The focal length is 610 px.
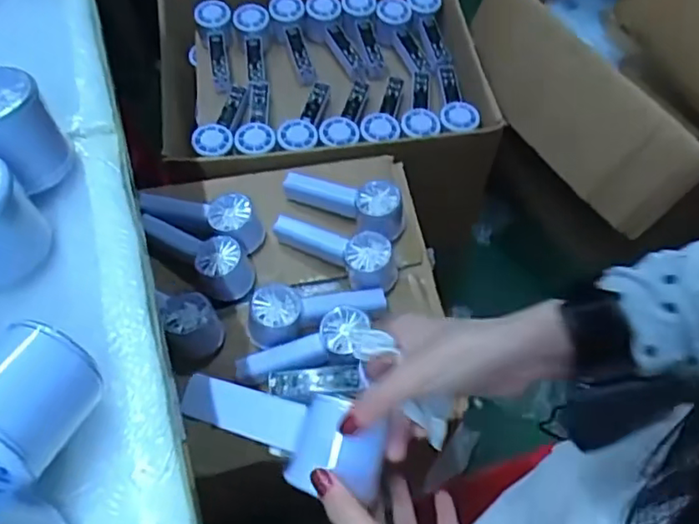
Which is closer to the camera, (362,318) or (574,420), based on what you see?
(574,420)

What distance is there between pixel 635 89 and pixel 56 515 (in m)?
0.930

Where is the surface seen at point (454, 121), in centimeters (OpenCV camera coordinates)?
(14.9, -19.9, 86.9)

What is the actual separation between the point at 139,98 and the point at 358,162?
2.085 ft

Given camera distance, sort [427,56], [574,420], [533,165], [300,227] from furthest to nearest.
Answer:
[533,165]
[427,56]
[300,227]
[574,420]

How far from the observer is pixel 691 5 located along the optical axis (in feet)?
2.546

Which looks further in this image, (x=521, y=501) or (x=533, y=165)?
(x=533, y=165)

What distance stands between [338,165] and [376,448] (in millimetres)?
497

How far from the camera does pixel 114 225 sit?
0.378 metres

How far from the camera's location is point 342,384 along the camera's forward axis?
2.070 feet

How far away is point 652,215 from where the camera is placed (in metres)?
0.911

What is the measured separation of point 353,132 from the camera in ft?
2.860

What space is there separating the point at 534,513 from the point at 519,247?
2.859 feet

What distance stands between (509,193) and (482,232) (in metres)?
0.091

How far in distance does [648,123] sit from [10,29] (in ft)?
2.725

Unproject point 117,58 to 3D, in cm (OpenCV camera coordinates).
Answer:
(-45.7, -40.1, 119.5)

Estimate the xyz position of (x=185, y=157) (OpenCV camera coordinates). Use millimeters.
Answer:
(-220, -141, 818)

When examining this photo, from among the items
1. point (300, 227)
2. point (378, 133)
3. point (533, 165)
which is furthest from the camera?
point (533, 165)

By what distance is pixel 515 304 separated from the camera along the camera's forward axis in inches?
47.27

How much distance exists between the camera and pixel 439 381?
37.3 cm

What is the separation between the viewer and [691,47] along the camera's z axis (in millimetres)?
828

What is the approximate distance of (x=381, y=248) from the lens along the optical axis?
27.24 inches

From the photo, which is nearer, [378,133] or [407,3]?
[378,133]
